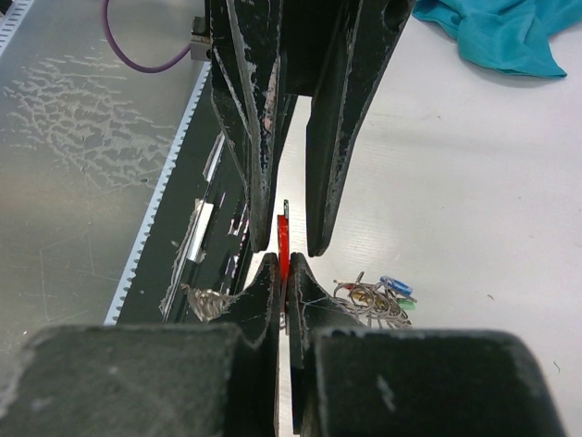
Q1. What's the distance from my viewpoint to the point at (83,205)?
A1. Close to 44.2 cm.

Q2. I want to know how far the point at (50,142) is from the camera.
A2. 48.3 cm.

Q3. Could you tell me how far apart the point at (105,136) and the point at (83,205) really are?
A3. Roughly 9.8 cm.

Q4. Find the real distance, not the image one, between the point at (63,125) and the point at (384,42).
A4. Somewhere around 51.7 cm.

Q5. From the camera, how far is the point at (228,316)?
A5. 8.3 cm, roughly.

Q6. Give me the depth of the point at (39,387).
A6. 3.1 cm, roughly.

